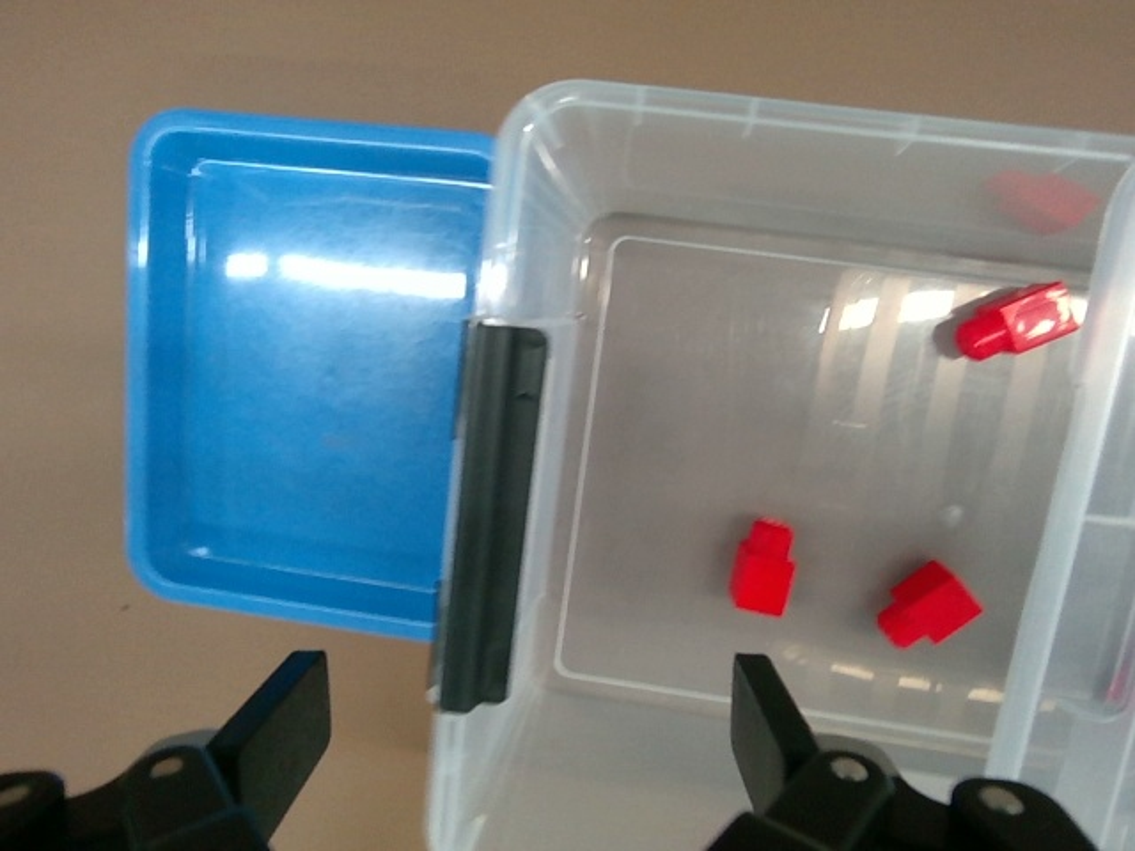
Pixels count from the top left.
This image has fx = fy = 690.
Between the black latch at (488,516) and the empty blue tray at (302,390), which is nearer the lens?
black latch
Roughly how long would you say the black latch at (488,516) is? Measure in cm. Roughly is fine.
18
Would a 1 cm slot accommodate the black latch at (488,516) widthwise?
No
